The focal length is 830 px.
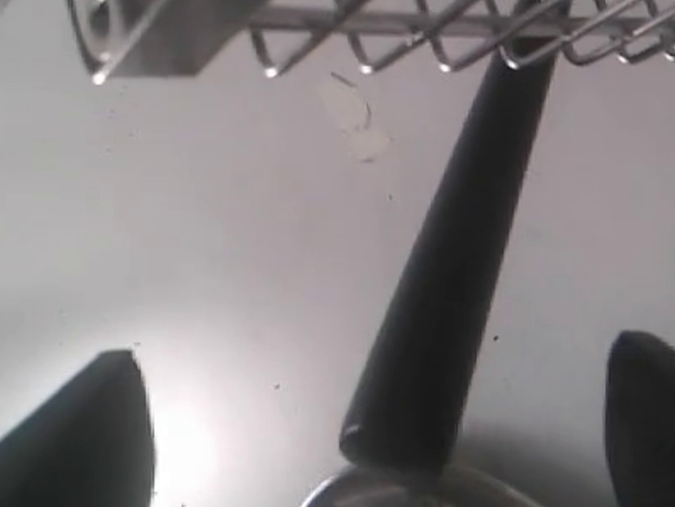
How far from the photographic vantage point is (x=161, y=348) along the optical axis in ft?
1.632

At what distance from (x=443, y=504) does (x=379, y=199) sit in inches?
5.00

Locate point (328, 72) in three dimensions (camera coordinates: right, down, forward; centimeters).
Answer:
(-0.4, -8.3, 37.6)

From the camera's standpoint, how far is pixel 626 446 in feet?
0.368

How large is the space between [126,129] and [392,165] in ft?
0.741

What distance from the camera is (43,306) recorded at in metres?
0.612

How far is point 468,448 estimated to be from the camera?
0.334m

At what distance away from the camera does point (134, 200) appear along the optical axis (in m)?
0.510

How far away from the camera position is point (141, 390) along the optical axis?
0.402 ft

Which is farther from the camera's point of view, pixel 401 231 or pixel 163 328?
pixel 163 328

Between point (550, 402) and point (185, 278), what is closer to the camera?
point (550, 402)

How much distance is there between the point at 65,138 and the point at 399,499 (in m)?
0.354

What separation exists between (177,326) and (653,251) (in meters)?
0.292

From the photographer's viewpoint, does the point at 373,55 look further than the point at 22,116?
No

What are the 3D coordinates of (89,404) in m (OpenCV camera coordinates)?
(-0.030, 0.018, 0.104)

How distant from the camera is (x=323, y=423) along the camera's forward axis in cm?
39.7

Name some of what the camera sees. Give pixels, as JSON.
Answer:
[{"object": "handle", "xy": [451, 267]}]

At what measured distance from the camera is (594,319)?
0.289m
